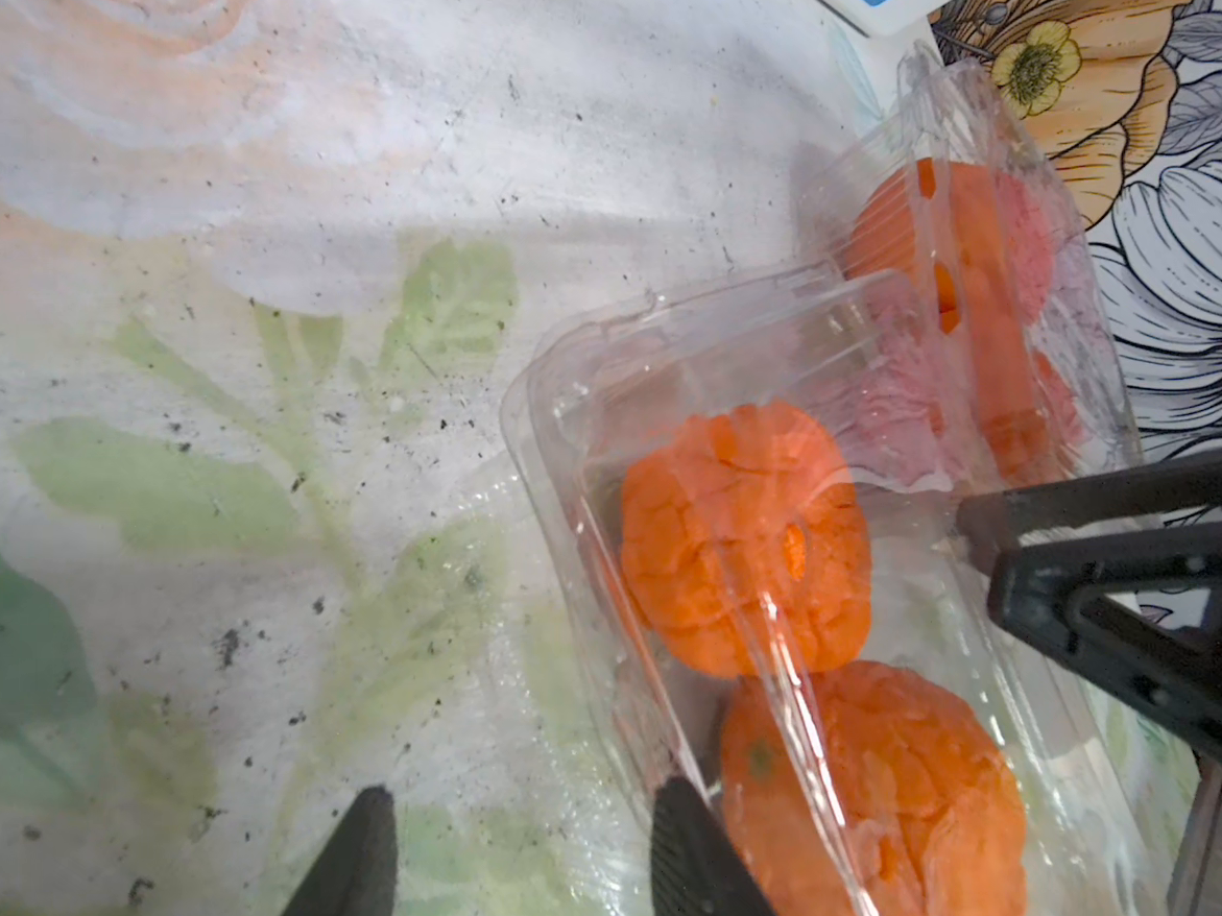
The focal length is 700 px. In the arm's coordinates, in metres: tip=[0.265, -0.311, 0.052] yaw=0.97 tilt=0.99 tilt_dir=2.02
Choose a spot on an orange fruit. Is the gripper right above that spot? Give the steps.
Orange fruit: at (745, 490)
Spot straight below the gripper: (385, 794)
Error right in the image ≈ 0.066 m
Error up in the image ≈ 0.056 m
Image right, in the arm's axes = (cos(yaw), sin(yaw)) = (cos(0.97), sin(0.97)) = (0.565, 0.825)
Image up, in the arm's axes = (-sin(yaw), cos(yaw)) = (-0.825, 0.565)
Move = error right × image right + error up × image up = 0.066 × (0.565, 0.825) + 0.056 × (-0.825, 0.565) = (-0.009, 0.086) m
Goal = tip + move = (0.265, -0.311) + (-0.009, 0.086) = (0.256, -0.225) m
Distance to move = √((-0.009)² + 0.086²) = 0.086 m
Lined up (within 0.02 m)? 0.086 ≥ 0.02, so no
